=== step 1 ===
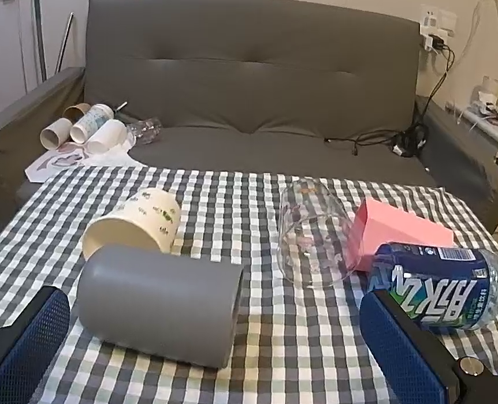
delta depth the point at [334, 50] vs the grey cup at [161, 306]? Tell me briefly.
by 34.1in
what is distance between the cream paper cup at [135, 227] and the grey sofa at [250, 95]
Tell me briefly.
My estimate is 37.2in.
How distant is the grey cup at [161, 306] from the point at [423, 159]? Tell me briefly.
My estimate is 43.5in.
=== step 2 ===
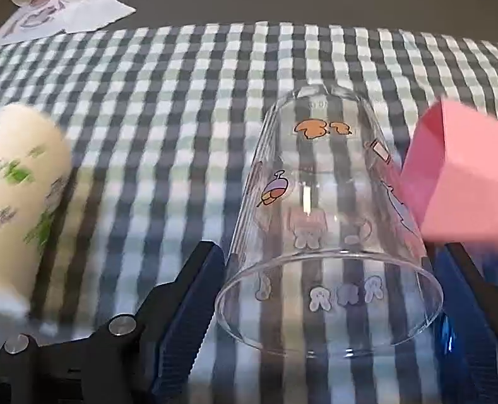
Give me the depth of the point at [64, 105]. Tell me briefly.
The depth is 9.2in.
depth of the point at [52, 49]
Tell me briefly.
Roughly 10.6in from the viewpoint.
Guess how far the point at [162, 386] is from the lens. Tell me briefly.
I'd estimate 2.8in.
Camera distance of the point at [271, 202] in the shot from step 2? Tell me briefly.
Its depth is about 4.4in.
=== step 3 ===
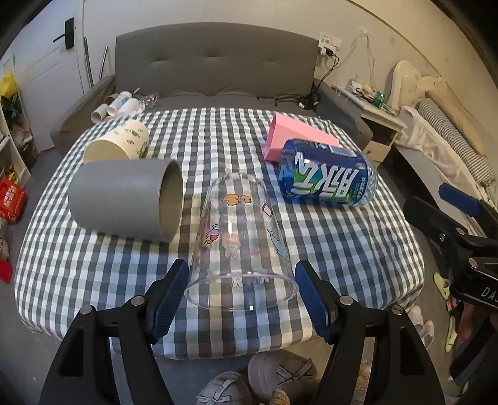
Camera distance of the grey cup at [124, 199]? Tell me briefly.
Estimated at 4.9in.
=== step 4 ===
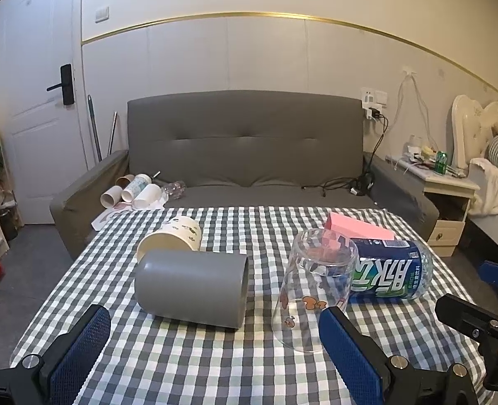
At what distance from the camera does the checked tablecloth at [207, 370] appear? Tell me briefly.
Estimated at 7.1in.
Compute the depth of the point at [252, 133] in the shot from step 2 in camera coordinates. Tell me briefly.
Its depth is about 8.4in.
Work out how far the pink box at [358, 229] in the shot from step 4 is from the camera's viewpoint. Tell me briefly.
Roughly 12.0in from the viewpoint.
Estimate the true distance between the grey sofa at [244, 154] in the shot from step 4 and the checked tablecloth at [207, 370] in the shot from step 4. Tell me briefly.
Close to 41.4in.
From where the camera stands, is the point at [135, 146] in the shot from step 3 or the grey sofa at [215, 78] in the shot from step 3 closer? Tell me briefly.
It looks like the point at [135, 146] in the shot from step 3 is nearer.
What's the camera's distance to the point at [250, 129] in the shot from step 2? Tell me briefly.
About 8.5in from the camera.
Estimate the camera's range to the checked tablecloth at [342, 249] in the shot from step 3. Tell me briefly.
7.3in from the camera.
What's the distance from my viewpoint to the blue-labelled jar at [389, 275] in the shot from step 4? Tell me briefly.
Depth: 9.2in.
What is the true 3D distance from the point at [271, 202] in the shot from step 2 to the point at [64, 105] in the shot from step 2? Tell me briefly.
I get 7.5in.
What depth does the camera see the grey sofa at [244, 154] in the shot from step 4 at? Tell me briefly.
Roughly 45.9in from the viewpoint.
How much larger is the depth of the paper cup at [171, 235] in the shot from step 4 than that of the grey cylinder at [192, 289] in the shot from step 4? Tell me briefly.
Around 2.3in deeper.
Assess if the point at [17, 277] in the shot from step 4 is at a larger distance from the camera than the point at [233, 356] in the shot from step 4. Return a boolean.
True
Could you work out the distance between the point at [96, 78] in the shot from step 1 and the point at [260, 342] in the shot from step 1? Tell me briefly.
Somewhere around 44.4in.
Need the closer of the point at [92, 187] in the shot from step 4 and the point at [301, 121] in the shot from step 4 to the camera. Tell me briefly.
The nearer one is the point at [92, 187] in the shot from step 4.
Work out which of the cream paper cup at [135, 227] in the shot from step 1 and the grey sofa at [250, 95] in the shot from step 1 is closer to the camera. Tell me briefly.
The cream paper cup is closer to the camera.
